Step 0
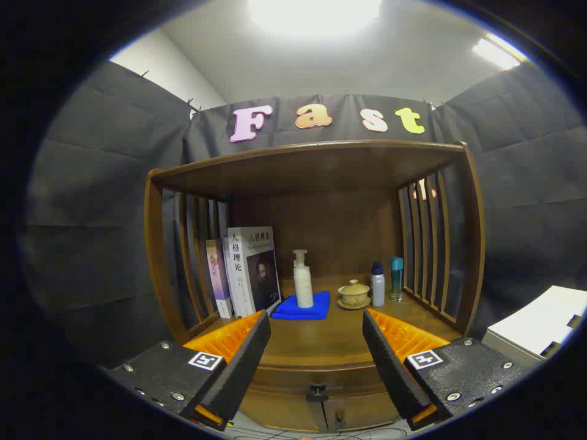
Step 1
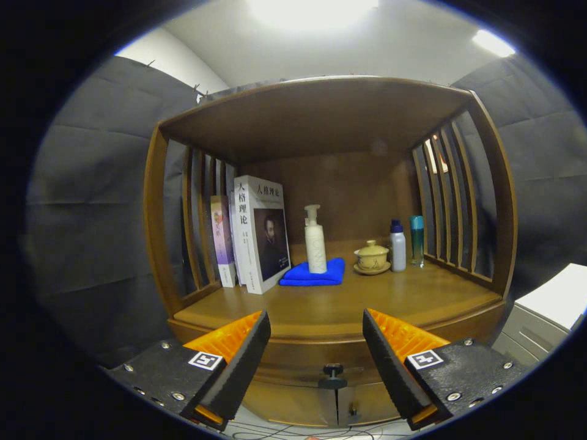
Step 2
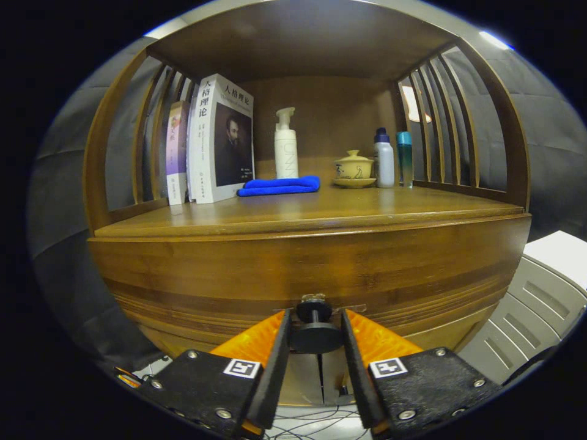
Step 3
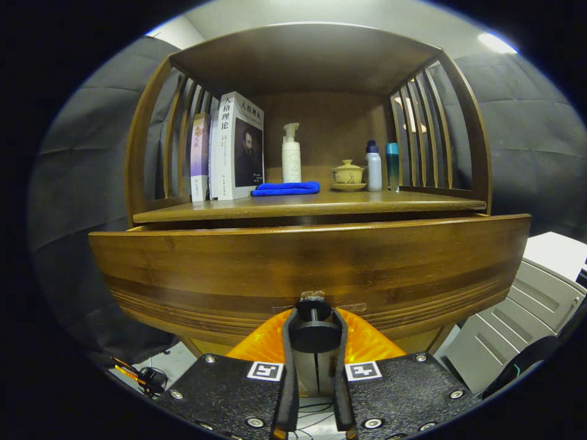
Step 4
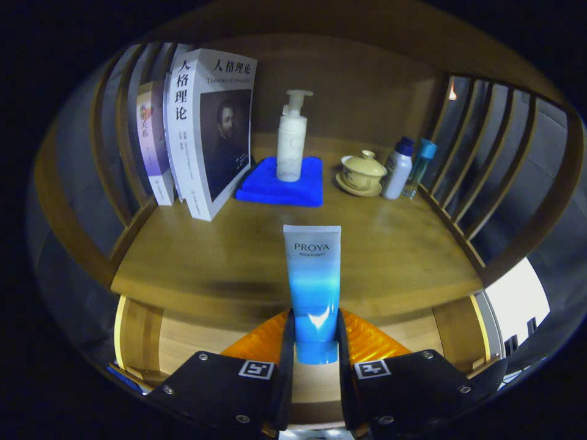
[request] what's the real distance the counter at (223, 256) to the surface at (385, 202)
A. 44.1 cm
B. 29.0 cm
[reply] B
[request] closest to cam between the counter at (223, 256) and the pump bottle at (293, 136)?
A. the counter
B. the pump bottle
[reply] A
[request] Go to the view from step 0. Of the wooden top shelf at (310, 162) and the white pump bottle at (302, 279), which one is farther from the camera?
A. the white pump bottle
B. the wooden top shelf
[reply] A
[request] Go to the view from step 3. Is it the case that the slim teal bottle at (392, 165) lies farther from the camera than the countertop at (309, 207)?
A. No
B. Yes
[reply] B
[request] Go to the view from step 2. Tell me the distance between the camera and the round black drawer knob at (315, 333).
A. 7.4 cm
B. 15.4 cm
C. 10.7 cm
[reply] C
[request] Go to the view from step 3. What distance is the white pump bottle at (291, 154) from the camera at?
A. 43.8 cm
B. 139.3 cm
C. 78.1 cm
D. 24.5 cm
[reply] A
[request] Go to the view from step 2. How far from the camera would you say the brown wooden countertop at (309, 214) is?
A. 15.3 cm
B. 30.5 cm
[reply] A
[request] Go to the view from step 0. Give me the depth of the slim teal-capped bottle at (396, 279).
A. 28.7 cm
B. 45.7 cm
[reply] B
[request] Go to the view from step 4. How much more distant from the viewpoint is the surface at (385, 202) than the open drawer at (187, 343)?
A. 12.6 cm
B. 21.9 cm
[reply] A
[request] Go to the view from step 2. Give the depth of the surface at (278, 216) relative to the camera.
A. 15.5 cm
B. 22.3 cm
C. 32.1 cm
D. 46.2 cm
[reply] A
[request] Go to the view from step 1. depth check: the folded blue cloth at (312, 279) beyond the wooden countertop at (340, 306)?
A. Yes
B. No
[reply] A
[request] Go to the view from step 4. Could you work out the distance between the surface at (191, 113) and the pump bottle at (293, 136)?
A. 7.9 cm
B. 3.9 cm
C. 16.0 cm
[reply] C
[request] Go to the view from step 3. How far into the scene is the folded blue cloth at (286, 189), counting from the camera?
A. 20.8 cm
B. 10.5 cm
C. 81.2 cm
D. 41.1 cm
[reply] D
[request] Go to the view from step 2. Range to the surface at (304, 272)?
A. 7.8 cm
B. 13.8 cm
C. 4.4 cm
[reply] B
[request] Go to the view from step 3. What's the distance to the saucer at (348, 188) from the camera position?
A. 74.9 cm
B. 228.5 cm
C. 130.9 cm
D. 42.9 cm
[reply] D
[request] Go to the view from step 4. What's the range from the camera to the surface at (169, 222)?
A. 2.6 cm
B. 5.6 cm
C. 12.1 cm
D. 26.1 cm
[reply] D
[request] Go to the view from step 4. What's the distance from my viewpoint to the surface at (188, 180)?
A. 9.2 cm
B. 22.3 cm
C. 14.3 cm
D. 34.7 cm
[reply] B
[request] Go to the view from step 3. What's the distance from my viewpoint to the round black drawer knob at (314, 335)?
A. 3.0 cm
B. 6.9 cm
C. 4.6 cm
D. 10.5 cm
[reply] D
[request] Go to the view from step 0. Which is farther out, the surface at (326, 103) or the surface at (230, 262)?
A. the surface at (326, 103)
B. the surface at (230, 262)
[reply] A
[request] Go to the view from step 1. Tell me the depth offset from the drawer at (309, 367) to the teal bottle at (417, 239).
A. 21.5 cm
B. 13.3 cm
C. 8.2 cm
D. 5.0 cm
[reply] A
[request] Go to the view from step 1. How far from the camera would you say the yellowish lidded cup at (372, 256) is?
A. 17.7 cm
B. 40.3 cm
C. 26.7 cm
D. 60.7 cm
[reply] B
